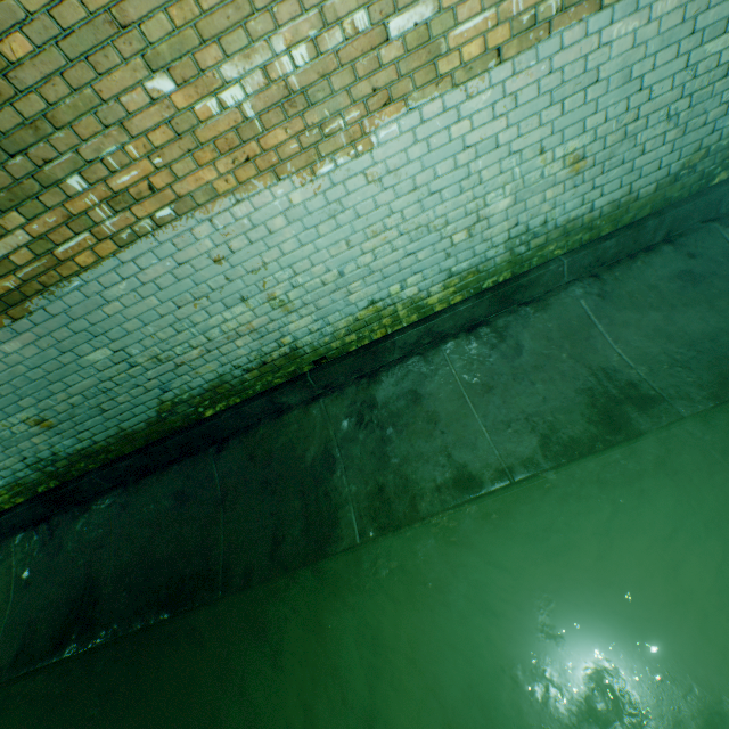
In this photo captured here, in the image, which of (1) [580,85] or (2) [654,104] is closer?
(1) [580,85]

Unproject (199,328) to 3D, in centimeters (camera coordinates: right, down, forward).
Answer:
(-136, -30, 302)

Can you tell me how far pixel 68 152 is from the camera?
6.80ft

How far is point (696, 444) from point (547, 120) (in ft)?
8.04

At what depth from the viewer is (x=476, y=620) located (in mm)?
2316

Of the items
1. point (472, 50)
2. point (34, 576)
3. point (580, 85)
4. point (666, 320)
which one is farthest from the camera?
point (34, 576)

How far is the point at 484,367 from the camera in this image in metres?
3.25

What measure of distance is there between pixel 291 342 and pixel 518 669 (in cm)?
276

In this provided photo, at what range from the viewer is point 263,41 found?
6.36 feet

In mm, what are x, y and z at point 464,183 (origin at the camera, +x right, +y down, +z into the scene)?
(733, -1327, 2680)

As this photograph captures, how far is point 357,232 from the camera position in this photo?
2758mm

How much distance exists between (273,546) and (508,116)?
3679mm

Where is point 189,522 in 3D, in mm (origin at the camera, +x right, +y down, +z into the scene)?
(-1676, 1512, 3494)

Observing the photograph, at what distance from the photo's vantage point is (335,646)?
8.27 feet

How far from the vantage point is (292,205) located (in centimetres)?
254

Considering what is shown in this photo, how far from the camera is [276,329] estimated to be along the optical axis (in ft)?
10.4

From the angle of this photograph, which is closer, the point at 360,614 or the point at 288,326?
the point at 360,614

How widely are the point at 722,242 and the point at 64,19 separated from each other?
15.2 feet

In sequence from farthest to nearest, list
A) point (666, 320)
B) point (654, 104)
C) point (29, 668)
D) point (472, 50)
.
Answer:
point (29, 668) > point (666, 320) > point (654, 104) > point (472, 50)

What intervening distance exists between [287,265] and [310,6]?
1.47 m

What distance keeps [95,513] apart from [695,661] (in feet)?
16.1

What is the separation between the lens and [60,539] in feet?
12.5

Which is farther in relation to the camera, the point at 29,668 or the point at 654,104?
the point at 29,668
